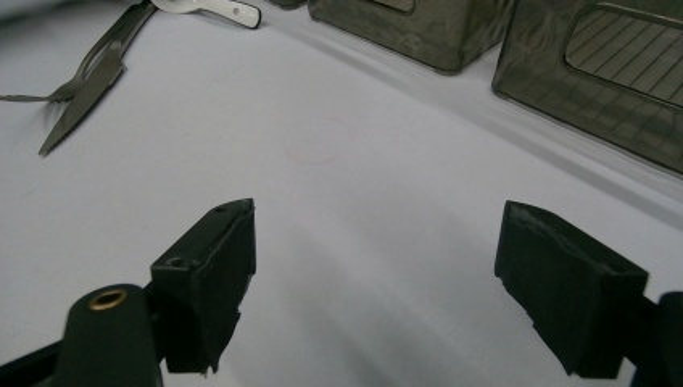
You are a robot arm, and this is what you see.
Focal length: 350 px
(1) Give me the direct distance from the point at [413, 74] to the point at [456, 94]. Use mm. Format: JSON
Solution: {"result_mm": 34}
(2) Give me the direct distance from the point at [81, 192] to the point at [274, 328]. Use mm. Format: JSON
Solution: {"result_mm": 142}
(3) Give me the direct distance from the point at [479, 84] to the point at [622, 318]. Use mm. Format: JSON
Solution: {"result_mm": 182}
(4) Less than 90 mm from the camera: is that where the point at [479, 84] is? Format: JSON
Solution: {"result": false}
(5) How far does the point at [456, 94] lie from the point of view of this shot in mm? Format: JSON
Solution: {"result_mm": 214}
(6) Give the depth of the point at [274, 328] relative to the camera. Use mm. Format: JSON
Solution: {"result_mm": 136}
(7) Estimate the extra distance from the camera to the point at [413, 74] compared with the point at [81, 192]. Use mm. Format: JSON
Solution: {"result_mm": 37}
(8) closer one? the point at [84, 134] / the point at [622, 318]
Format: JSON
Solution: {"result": "point at [622, 318]"}
